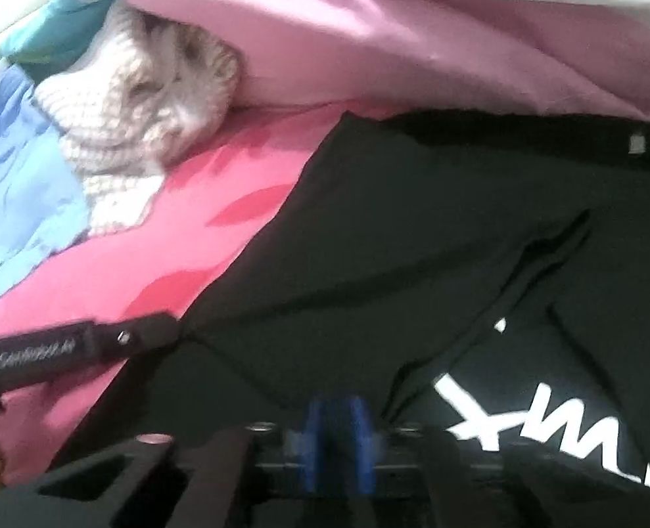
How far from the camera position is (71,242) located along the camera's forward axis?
15.05 inches

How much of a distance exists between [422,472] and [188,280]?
0.23 m

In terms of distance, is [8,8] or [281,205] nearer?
[281,205]

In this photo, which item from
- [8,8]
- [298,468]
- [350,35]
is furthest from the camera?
[8,8]

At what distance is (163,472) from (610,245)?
195mm

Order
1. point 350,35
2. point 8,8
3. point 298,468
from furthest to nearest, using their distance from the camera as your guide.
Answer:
point 8,8, point 350,35, point 298,468

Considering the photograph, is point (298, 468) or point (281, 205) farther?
point (281, 205)

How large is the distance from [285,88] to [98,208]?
0.19 m

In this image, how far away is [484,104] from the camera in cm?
29.5

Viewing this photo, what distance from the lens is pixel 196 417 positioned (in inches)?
7.16

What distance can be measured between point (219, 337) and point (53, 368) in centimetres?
7.9

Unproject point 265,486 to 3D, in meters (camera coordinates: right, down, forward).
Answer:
(-0.011, 0.041, 0.084)

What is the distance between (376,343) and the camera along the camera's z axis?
193 mm

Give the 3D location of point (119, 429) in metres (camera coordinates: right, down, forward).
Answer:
(-0.086, 0.068, 0.182)

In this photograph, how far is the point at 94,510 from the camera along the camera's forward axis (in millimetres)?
59

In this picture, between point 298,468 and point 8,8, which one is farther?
point 8,8

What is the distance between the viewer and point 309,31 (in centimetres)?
29.3

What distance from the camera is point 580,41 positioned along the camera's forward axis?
0.24 metres

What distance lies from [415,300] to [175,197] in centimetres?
24.2

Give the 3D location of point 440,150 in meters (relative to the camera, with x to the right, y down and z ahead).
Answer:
(0.068, -0.068, 0.279)

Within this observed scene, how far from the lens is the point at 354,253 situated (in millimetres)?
237

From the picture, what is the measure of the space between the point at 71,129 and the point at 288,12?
0.24 metres

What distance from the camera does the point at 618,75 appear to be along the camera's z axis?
24.4cm
